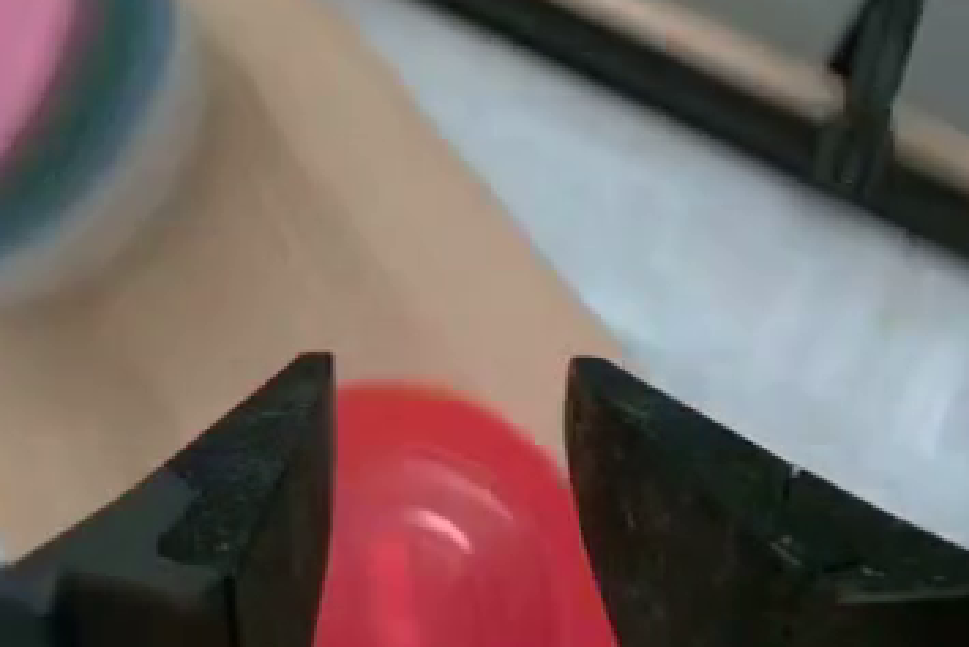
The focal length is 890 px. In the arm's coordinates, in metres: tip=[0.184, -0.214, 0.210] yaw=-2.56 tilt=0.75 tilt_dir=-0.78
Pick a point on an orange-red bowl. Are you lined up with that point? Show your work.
Orange-red bowl: at (440, 563)
Spot straight below the gripper: (514, 503)
Error right in the image ≈ -0.023 m
Error up in the image ≈ -0.016 m
Image right, in the arm's axes = (cos(yaw), sin(yaw)) = (cos(-2.56), sin(-2.56)) = (-0.836, -0.549)
Image up, in the arm's axes = (-sin(yaw), cos(yaw)) = (0.549, -0.836)
Move = error right · image right + error up · image up = -0.023 · (-0.836, -0.549) + (-0.016) · (0.549, -0.836) = (0.010, 0.026) m
New position = tip + move = (0.184, -0.214) + (0.010, 0.026) = (0.194, -0.188) m
Length of the move = √(0.010² + 0.026²) = 0.028 m
Lined up (within 0.02 m)? 0.028 ≥ 0.02, so no
